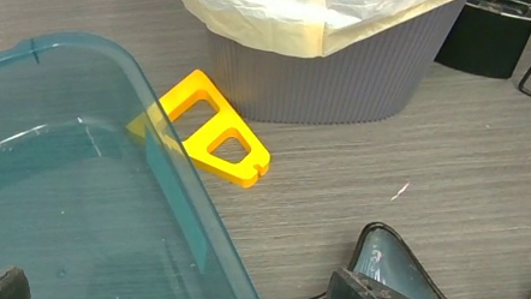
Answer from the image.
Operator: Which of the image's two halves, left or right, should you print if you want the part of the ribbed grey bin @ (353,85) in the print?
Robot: right
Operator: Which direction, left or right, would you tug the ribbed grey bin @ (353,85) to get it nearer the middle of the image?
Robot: left
